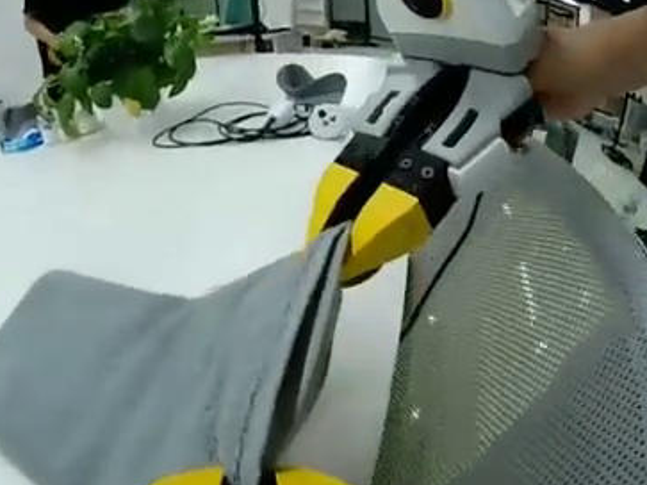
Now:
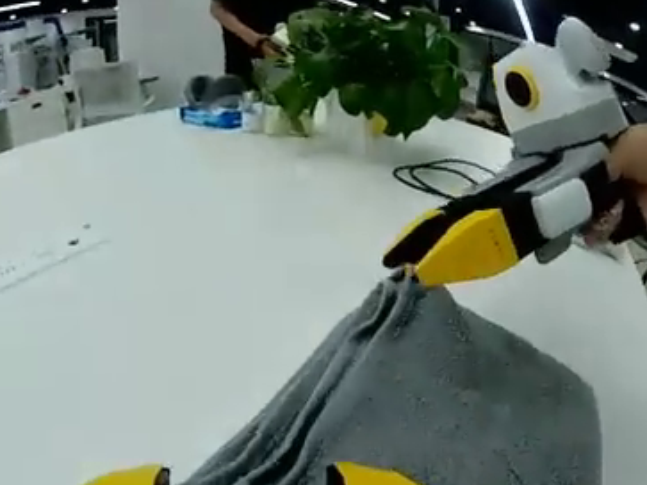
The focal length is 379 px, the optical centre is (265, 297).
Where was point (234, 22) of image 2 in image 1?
[44, 32]
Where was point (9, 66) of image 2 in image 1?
out of view
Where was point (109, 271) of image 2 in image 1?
out of view
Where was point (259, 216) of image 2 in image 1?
[32, 223]
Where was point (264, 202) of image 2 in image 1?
[39, 210]
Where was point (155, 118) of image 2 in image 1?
out of view
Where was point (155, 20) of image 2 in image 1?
out of view
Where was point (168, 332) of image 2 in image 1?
out of view
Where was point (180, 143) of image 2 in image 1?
out of view
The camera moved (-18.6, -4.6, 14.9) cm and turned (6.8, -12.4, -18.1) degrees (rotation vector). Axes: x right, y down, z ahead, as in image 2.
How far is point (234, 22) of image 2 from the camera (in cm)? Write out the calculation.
In image 1: (44, 32)
Lens distortion: too large to triangulate
Depth ≈ 119.4 cm
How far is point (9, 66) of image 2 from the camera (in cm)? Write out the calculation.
In image 1: out of view, so can't triangulate
Depth ≈ 240.2 cm
